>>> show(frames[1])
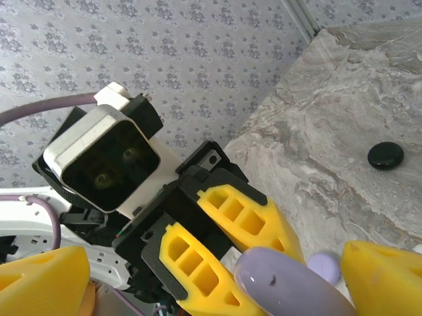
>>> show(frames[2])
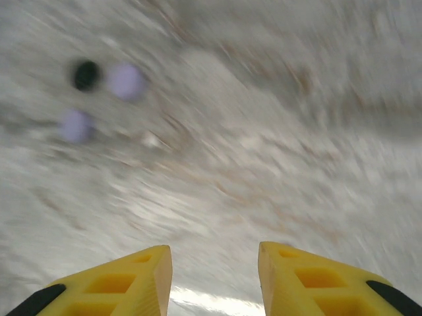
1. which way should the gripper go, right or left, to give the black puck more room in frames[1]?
left
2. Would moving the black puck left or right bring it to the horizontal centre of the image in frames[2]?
right
